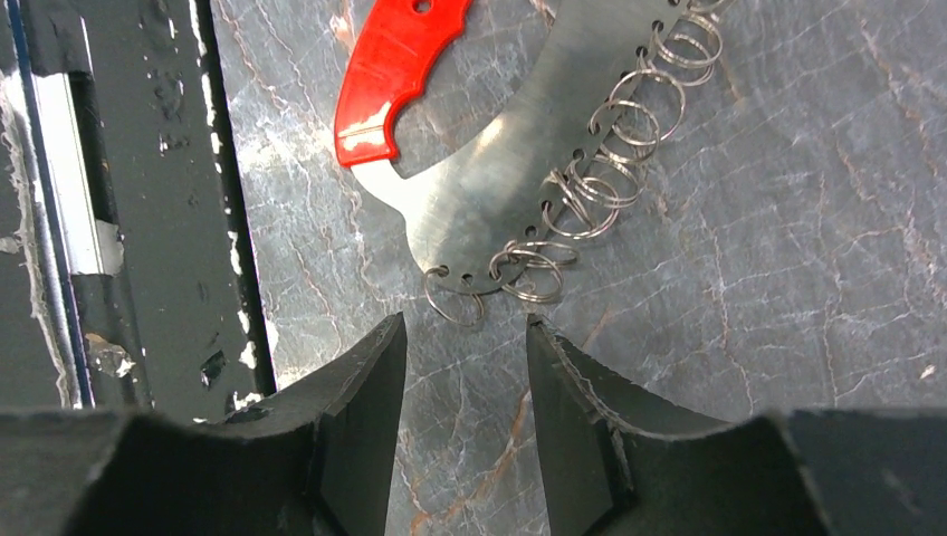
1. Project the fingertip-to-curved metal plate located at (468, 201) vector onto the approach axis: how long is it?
0.039 metres forward.
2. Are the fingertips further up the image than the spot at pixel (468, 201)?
No.
